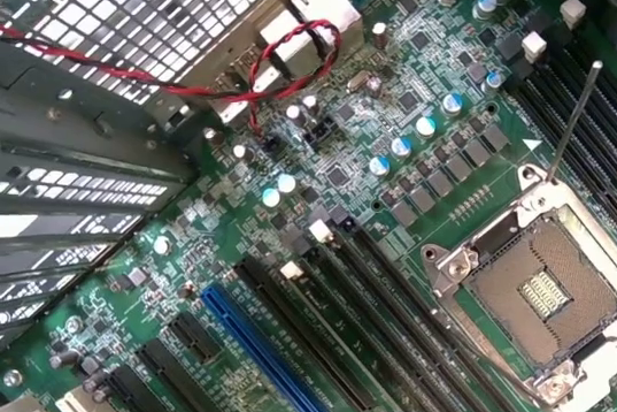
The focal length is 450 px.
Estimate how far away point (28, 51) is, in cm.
11.5
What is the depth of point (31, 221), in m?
0.144
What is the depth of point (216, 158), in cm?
20.8
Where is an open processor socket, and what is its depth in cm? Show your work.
Location: (552, 284)
Edges: (505, 332), (615, 241)
Apparent span = sqrt((615 - 505)^2 + (332 - 241)^2) = 143 px
Actual span: about 6.4 cm
Depth = focal length * actual span / apparent span = 450 * 6.4 / 143 = 20.1 cm
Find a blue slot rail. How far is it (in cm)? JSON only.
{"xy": [276, 371], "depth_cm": 20.4}
